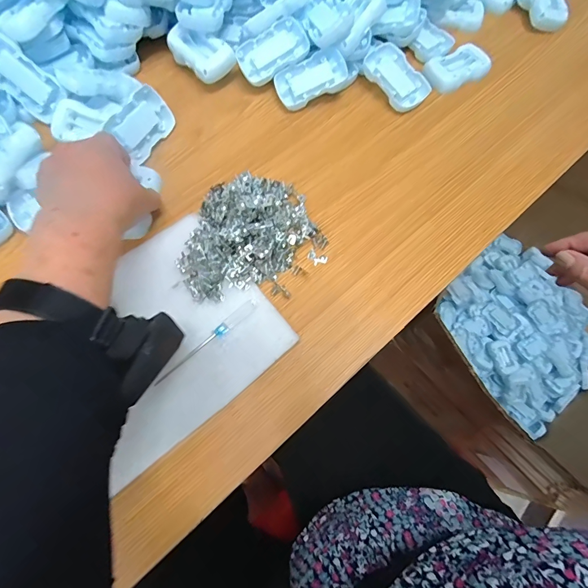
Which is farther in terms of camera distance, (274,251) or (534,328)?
(534,328)

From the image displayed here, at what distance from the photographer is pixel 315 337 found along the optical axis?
1.137 ft

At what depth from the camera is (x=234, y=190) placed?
38.5 cm

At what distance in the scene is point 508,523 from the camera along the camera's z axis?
14.41 inches

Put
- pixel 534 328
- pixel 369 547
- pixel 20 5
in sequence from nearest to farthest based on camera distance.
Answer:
pixel 369 547 → pixel 20 5 → pixel 534 328

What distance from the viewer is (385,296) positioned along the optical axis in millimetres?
370

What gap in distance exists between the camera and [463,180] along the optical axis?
17.27 inches

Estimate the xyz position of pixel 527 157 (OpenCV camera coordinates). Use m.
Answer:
(0.312, -0.183, 0.470)

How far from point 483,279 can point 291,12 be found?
2.919 ft

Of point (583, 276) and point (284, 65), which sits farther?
point (284, 65)

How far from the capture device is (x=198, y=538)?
16.04 inches

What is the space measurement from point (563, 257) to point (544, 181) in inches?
5.11

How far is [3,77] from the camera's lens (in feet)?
1.348

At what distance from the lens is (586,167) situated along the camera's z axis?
85.4 centimetres

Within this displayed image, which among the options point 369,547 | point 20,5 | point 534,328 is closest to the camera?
point 369,547

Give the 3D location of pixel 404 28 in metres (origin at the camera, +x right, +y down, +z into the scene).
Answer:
(0.146, -0.349, 0.463)

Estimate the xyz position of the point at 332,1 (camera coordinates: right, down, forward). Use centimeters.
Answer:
(4.8, -36.6, 44.0)

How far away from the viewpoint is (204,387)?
32.9 cm

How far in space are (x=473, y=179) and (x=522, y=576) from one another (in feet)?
1.313

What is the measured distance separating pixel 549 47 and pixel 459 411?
656mm

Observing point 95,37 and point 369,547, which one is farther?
point 95,37

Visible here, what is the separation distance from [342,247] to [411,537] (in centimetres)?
28.5
